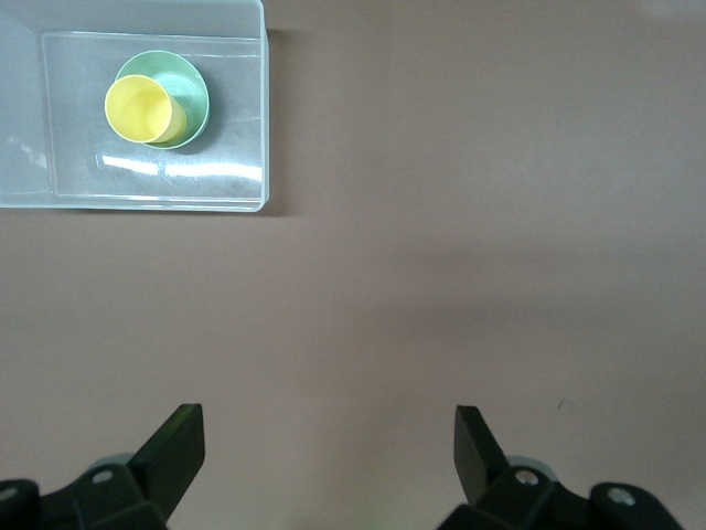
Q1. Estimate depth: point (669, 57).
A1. 59.9 centimetres

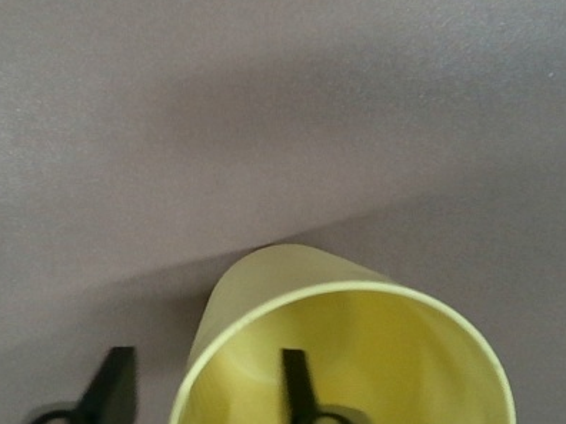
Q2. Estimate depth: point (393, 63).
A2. 19.4 centimetres

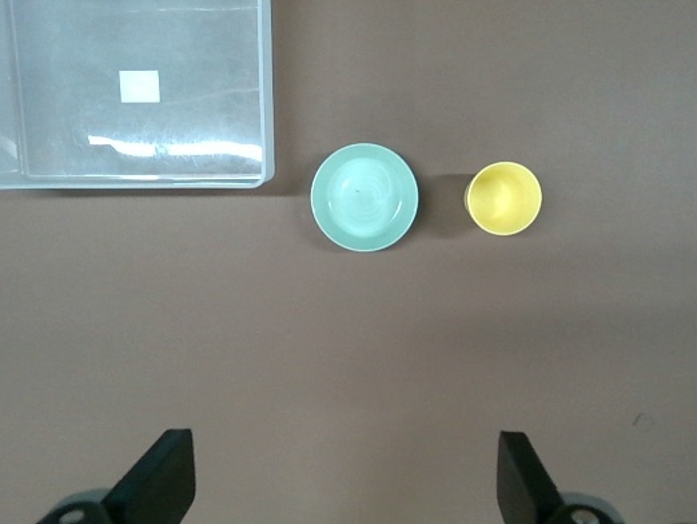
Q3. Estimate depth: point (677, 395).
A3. 63.2 centimetres

